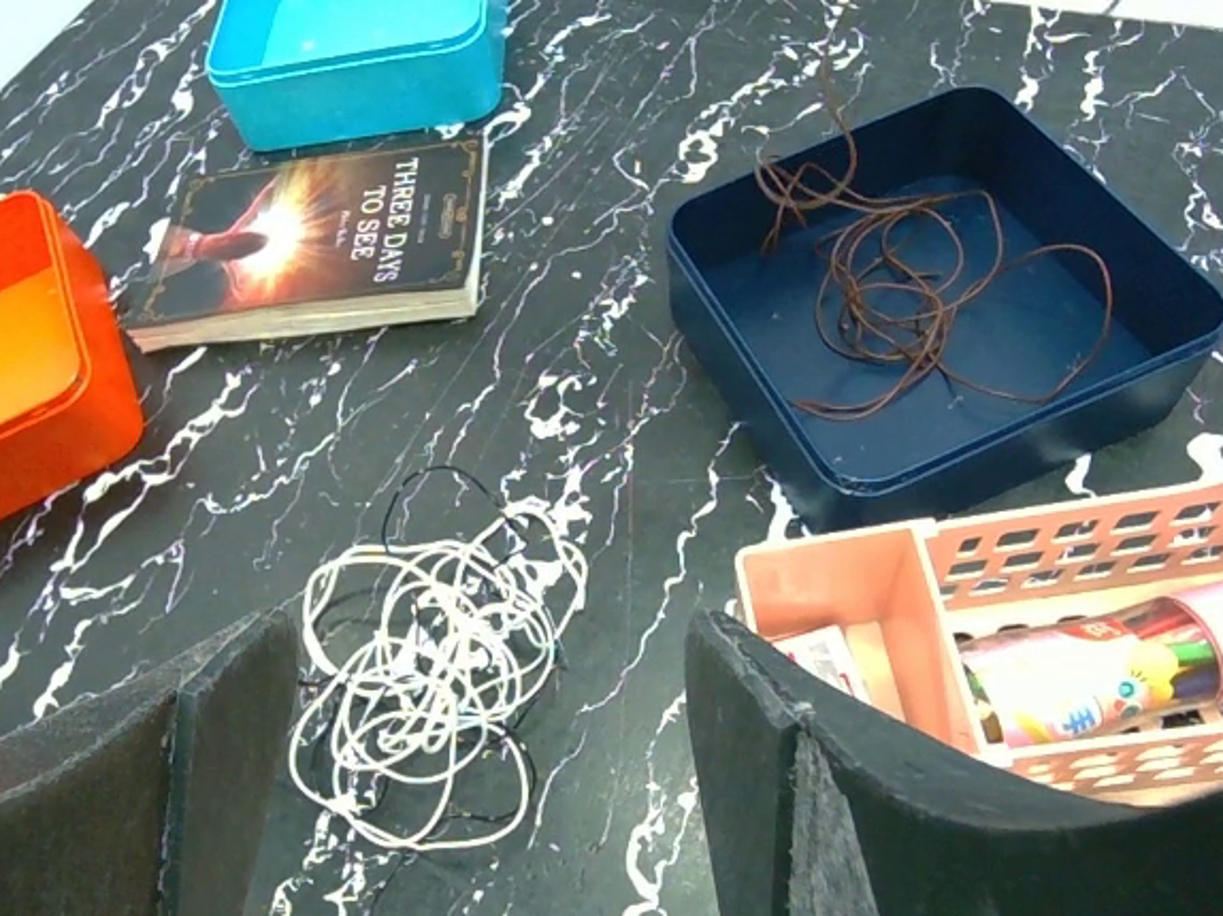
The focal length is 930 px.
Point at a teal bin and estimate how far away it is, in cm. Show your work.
Position in the image: (333, 69)
Edges: (207, 75), (501, 75)
Size in the image = 501 - 207 = 294 px
True size ≈ 18.7 cm
Distance from the camera = focal length · true size / size in the image = 930 · 18.7 / 294 = 59.2 cm
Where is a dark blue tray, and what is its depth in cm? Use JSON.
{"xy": [917, 480], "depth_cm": 36.9}
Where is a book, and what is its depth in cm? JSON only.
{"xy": [320, 243], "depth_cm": 55.9}
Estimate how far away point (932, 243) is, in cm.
48.4
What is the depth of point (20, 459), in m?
0.492
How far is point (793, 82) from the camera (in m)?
0.566
